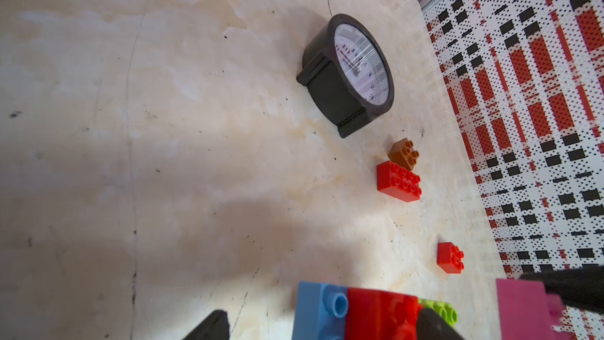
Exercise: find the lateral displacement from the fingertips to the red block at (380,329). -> About 1.0 in to the right.
